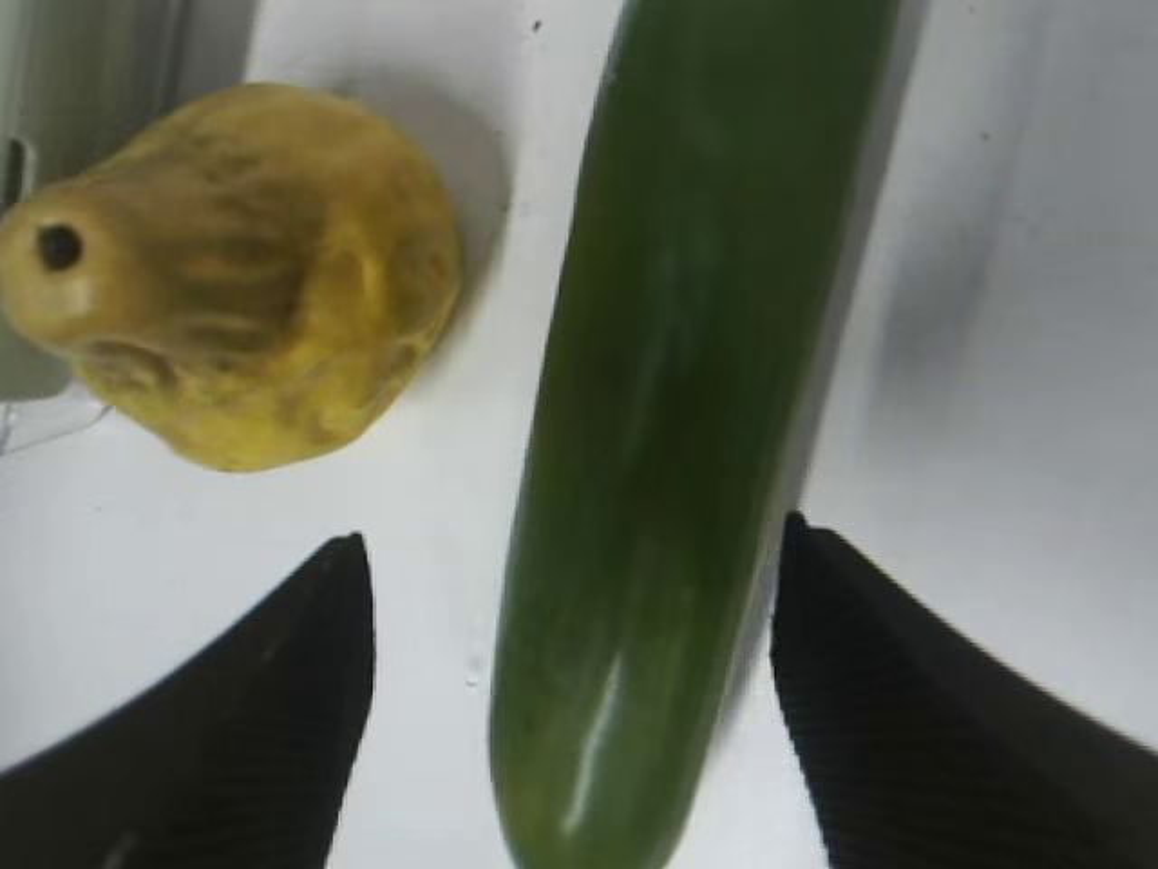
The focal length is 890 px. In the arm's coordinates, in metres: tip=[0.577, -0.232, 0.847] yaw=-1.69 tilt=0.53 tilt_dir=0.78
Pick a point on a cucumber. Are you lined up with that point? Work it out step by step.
Cucumber: pixel (697, 417)
Where the gripper would land: (615, 557)
Offset right in the picture ≈ 0.013 m
Offset up in the picture ≈ 0.022 m
Picture right, in the arm's axes = (cos(yaw), sin(yaw)) = (cos(-1.69), sin(-1.69)) = (-0.119, -0.993)
Picture up, in the arm's axes = (-sin(yaw), cos(yaw)) = (0.993, -0.119)
Move = offset right × picture right + offset up × picture up = 0.013 × (-0.119, -0.993) + 0.022 × (0.993, -0.119) = (0.020, -0.016) m
Goal = tip + move = (0.577, -0.232) + (0.020, -0.016) = (0.597, -0.248) m
Length of the move = √(0.020² + (-0.016)²) = 0.026 m
Lined up (within 0.02 m)? 0.026 ≥ 0.02, so no
